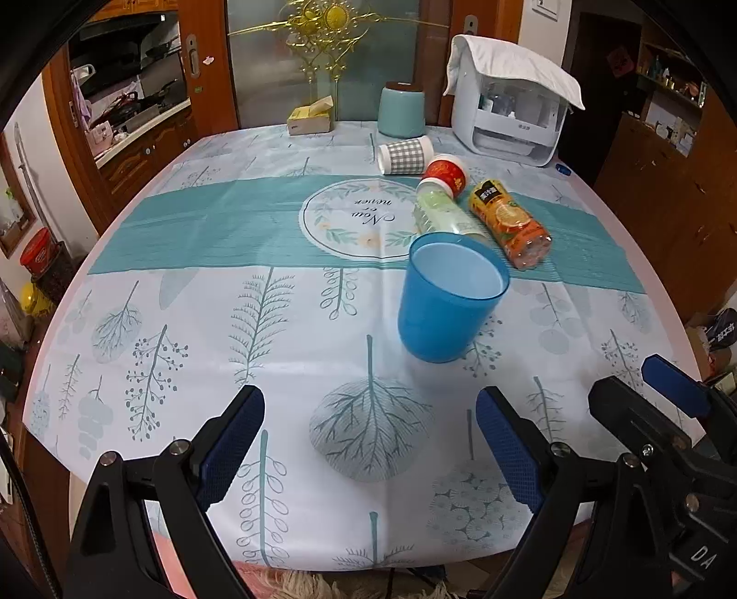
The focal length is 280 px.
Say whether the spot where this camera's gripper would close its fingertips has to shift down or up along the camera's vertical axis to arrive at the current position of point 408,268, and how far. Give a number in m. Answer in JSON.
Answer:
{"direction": "up", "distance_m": 0.065}

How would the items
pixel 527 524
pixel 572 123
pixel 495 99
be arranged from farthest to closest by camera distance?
pixel 572 123 > pixel 495 99 > pixel 527 524

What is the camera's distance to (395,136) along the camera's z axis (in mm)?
573

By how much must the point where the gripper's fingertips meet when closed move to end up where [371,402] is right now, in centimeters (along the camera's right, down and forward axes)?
(0.4, 3.8, 9.4)

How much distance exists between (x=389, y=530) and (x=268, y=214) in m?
0.399

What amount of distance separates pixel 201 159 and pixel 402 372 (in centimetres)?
66.8

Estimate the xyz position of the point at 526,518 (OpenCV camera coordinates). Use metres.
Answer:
(0.133, 0.170, 0.160)

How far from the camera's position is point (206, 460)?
0.064m

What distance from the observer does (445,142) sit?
1.915 feet

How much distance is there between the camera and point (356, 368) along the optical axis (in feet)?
0.796

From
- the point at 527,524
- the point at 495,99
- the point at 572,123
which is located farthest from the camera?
the point at 572,123

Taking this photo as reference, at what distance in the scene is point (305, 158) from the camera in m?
0.491

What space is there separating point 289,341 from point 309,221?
184 mm

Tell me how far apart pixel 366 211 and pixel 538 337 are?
10.77 inches

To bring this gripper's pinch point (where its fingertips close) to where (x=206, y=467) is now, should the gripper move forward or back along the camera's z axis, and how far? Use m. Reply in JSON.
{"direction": "back", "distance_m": 0.068}

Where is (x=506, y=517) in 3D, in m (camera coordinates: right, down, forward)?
(0.113, 0.165, 0.163)

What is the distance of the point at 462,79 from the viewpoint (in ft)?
1.518

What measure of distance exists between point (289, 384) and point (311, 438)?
0.051m

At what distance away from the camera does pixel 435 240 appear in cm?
20.0

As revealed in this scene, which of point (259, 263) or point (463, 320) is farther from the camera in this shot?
point (259, 263)

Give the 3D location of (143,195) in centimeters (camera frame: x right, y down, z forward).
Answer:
(-49.6, -26.0, 44.4)

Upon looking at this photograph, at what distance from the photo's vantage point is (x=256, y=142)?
56.7cm

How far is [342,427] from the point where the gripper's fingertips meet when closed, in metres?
0.101

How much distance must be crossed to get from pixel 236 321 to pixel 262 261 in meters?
0.086

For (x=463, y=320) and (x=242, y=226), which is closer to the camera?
(x=463, y=320)

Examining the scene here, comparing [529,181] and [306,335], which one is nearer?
[306,335]

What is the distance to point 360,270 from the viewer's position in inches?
12.27
